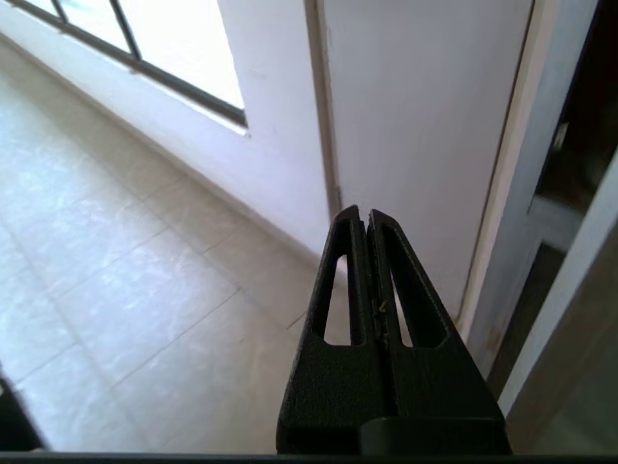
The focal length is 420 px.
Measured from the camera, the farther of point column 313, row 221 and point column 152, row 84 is point column 152, row 84.
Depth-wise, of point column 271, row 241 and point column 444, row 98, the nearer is point column 444, row 98.
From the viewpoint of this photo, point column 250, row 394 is 1.47 meters away.
